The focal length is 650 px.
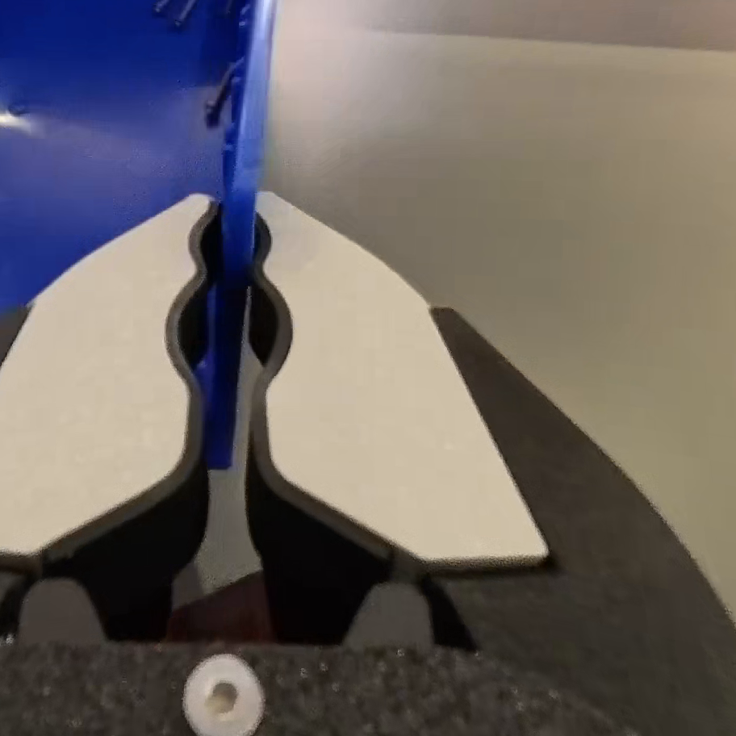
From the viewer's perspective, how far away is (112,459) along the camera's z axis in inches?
2.79

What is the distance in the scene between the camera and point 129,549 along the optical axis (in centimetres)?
6.9

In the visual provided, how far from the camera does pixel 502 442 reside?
82 mm

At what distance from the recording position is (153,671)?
0.05m

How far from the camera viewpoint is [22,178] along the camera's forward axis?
21.2 centimetres

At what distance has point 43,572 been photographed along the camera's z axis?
2.41 inches

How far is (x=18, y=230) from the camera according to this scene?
20.2cm

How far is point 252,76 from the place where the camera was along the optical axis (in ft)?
0.39
